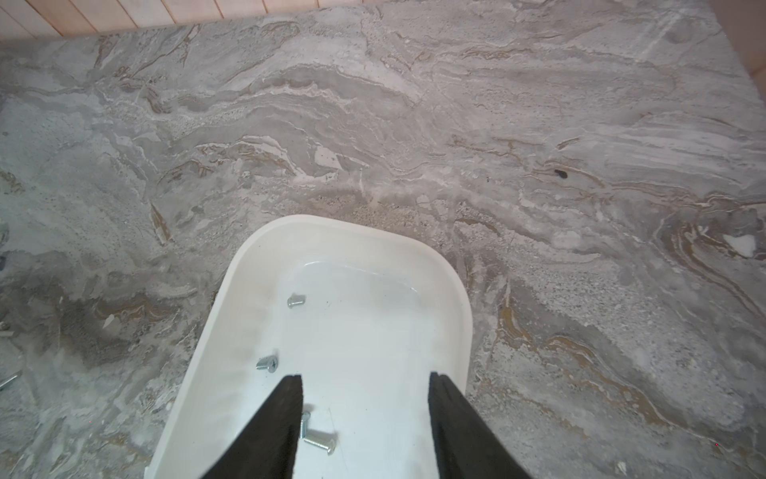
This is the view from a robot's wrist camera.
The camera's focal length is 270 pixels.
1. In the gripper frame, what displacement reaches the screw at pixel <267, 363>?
left 8.5 cm, down 10.0 cm, forward 9.2 cm
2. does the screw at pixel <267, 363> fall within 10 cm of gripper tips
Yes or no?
no
